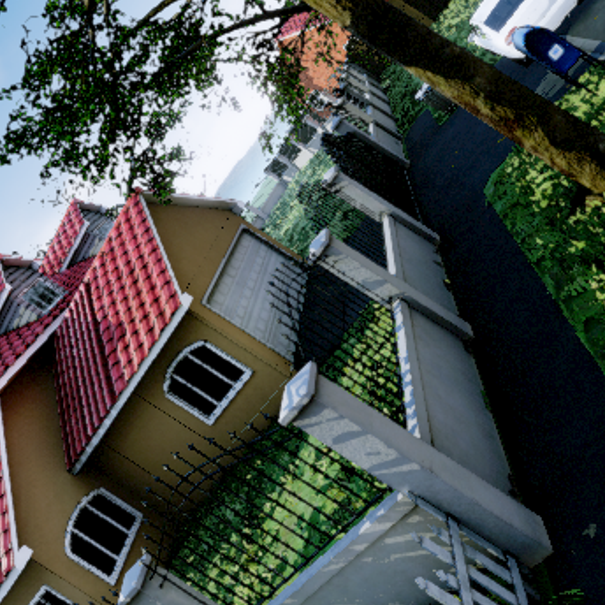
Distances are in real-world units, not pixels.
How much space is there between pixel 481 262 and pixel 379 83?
83.5 feet

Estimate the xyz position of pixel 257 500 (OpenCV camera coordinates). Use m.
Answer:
(-1.00, 3.79, 11.74)

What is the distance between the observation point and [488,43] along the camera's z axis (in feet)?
42.9

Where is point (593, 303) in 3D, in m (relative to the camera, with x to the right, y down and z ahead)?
(3.00, -0.07, 6.66)

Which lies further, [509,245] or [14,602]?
[14,602]

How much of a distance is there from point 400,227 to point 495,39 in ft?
16.5

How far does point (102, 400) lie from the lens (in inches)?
545

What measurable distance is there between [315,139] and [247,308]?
2898 centimetres

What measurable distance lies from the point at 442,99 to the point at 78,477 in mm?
14065

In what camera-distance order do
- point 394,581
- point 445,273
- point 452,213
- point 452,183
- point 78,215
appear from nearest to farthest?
point 394,581 < point 445,273 < point 452,213 < point 452,183 < point 78,215

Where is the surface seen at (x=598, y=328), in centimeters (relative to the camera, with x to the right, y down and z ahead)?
(291, 18, 639)

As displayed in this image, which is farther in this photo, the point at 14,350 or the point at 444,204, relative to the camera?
the point at 14,350

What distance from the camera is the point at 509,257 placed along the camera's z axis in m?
8.70

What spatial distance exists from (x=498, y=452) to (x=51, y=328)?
14365 mm

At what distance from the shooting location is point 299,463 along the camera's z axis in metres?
11.0

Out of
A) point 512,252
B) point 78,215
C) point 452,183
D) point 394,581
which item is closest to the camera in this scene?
point 394,581

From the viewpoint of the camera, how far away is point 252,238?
1750cm

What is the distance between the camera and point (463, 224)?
1080 cm

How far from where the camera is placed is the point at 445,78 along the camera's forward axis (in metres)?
6.69

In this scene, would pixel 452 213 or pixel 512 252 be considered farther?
pixel 452 213

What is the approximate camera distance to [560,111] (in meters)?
6.96

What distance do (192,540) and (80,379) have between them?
16.2ft

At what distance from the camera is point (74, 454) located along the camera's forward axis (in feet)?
47.6
